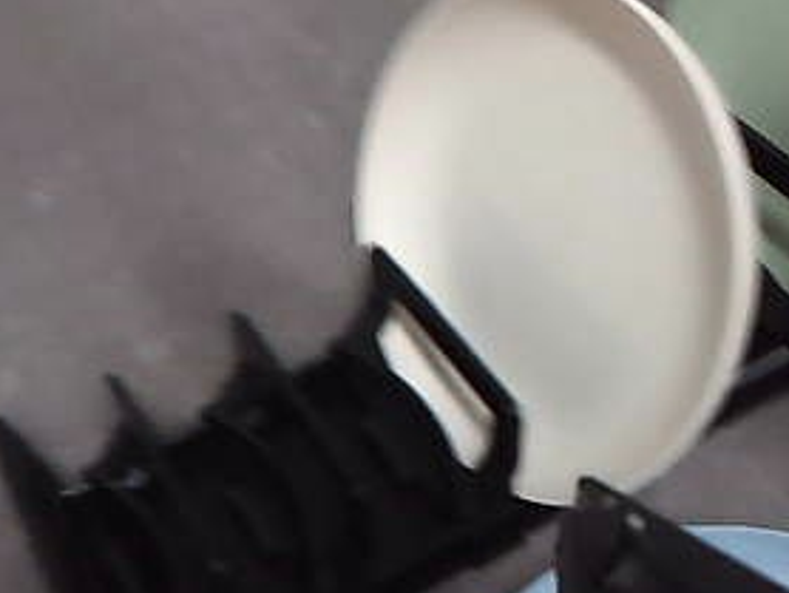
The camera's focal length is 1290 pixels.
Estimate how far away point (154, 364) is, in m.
0.601
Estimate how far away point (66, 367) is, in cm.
61.1
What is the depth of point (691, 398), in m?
0.420
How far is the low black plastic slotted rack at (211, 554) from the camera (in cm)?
49.2
